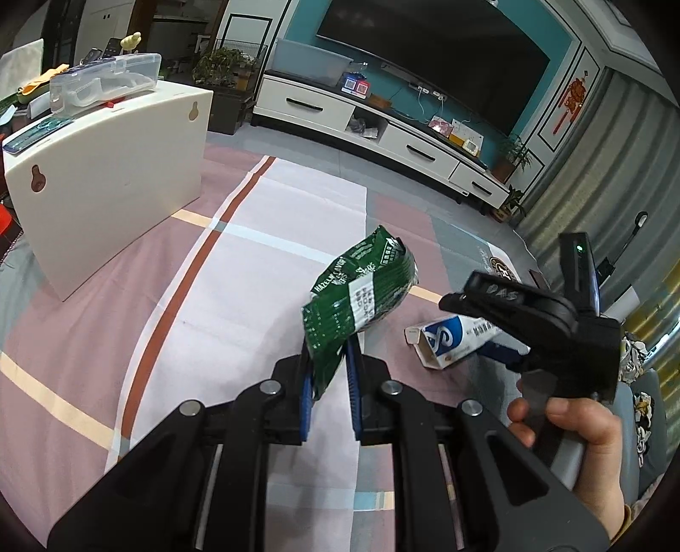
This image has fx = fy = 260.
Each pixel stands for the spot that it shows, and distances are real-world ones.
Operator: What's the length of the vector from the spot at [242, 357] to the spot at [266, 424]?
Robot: About 10.7cm.
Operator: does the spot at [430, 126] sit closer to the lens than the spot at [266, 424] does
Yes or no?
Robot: No.
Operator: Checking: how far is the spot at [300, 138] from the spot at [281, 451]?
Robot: About 172.7cm.
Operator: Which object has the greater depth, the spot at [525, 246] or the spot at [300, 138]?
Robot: The spot at [525, 246].
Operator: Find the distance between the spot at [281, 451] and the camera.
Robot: About 13.3cm.
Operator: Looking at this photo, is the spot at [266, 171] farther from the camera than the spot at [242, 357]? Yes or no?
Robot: Yes.
